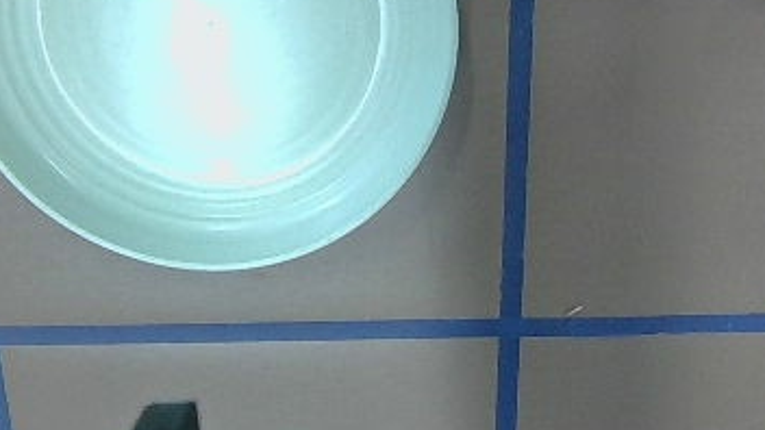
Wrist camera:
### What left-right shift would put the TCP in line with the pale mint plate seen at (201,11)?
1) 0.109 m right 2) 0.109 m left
2

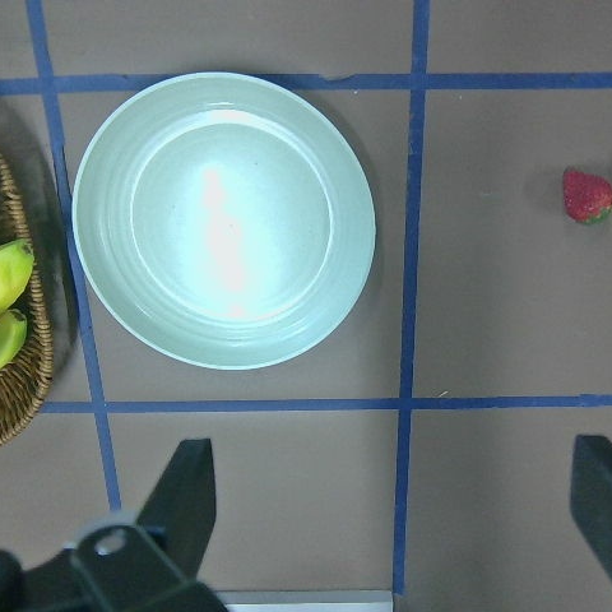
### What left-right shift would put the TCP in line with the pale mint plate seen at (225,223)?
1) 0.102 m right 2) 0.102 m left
2

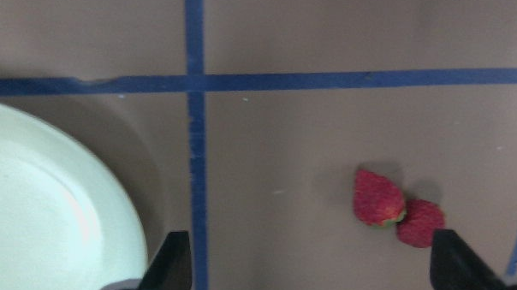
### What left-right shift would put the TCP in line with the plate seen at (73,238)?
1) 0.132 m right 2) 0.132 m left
2

